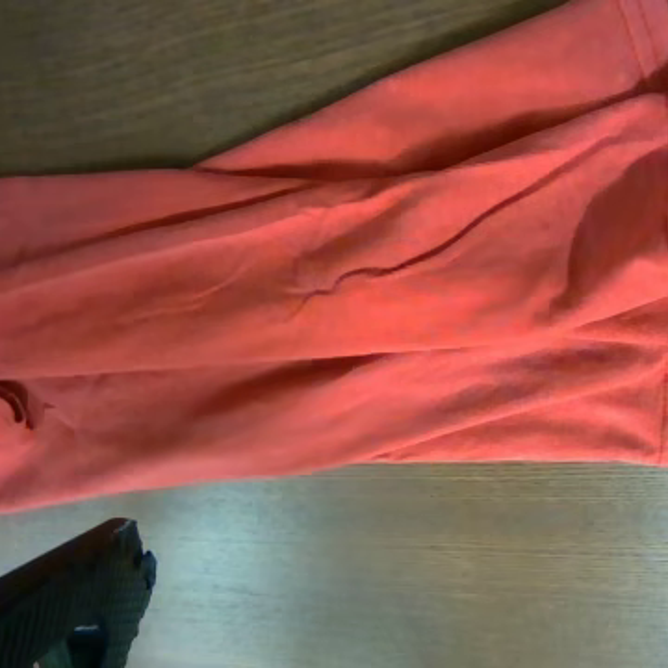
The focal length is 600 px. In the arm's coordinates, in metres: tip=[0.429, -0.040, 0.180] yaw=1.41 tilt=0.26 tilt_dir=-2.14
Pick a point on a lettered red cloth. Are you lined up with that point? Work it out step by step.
Lettered red cloth: at (416, 286)
Going straight down, the gripper lands at: (521, 296)
Offset right in the image: about -0.044 m
Offset up in the image: about 0.001 m
Image right, in the arm's axes = (cos(yaw), sin(yaw)) = (cos(1.41), sin(1.41)) = (0.160, 0.987)
Image up, in the arm's axes = (-sin(yaw), cos(yaw)) = (-0.987, 0.160)
Move = offset right * image right + offset up * image up = -0.044 * (0.160, 0.987) + 0.001 * (-0.987, 0.160) = (-0.008, -0.043) m
New position = tip + move = (0.429, -0.040) + (-0.008, -0.043) = (0.421, -0.083) m
Distance to move = sqrt((-0.008)^2 + (-0.043)^2) = 0.044 m
Lined up (within 0.02 m)? 0.044 >= 0.02, so no
